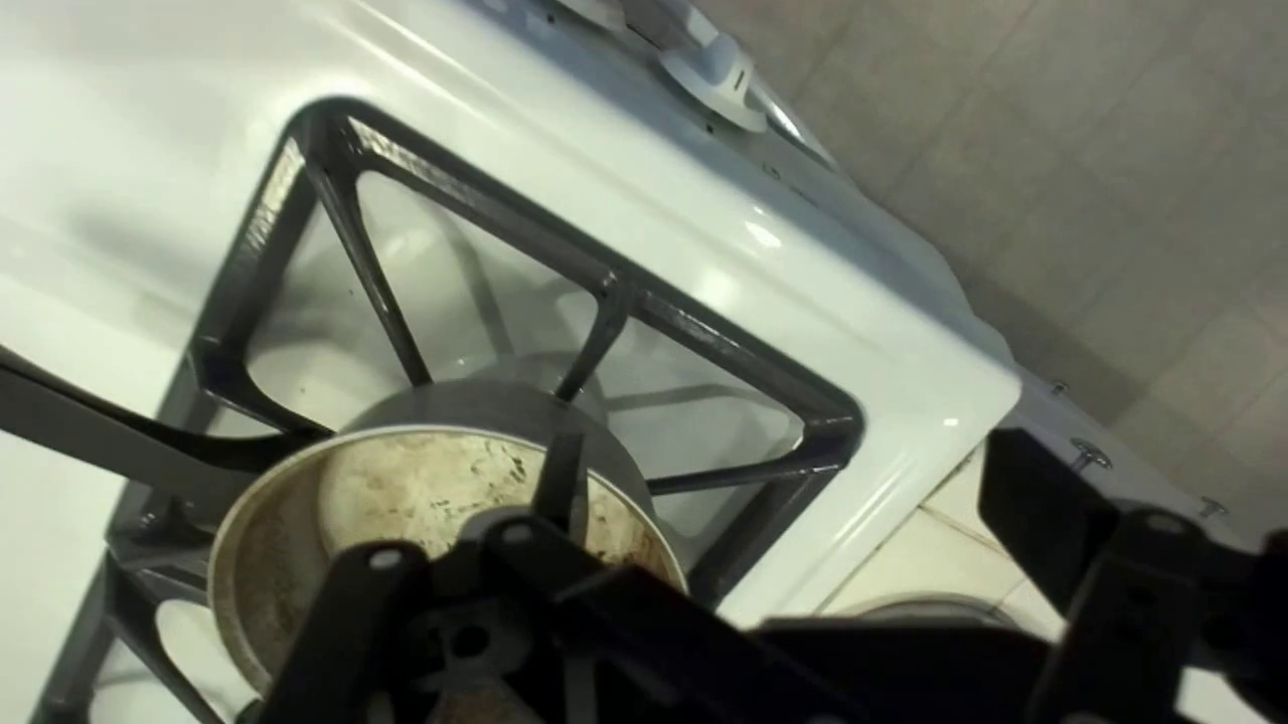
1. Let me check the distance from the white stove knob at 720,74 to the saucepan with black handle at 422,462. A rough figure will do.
20 cm
